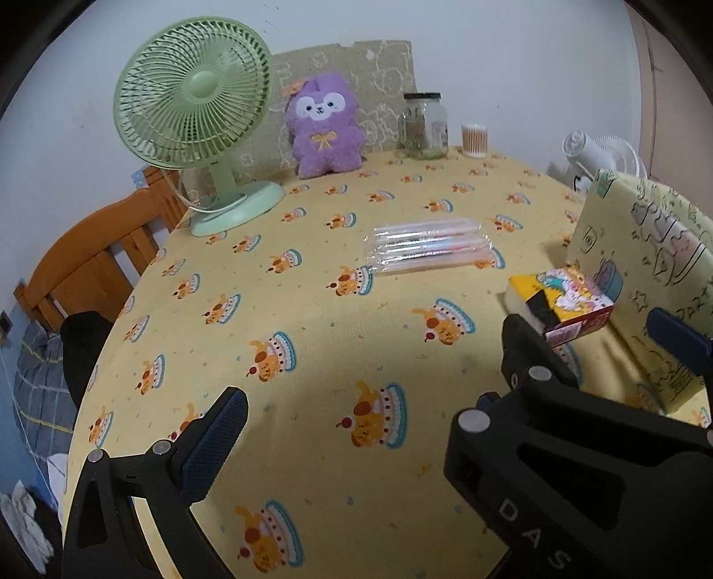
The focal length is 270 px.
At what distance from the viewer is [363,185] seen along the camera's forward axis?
0.390 meters

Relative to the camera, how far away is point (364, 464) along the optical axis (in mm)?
121

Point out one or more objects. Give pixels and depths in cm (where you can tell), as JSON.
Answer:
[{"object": "purple plush", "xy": [325, 127], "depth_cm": 40.6}, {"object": "box", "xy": [642, 267]}, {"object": "wooden chair", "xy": [94, 263]}]

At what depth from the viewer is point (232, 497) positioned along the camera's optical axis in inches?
4.36

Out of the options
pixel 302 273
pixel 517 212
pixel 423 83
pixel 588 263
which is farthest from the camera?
pixel 423 83

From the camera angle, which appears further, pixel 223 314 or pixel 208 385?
pixel 223 314

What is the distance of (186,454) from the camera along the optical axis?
0.063 m

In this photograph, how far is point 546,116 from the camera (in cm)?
50.2

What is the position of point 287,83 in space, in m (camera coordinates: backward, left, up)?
(-0.407, 0.149, 0.471)

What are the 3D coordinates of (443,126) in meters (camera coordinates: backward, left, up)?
(-0.427, -0.162, 0.360)

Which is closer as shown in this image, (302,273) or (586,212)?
(586,212)

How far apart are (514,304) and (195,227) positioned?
447 millimetres

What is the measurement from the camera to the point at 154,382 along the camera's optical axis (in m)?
0.173

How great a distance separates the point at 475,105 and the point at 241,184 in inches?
23.50

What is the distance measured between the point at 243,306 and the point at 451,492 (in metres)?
0.206

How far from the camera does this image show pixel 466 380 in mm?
145

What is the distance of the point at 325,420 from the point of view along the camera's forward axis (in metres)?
0.141

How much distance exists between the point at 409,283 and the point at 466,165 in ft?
1.199
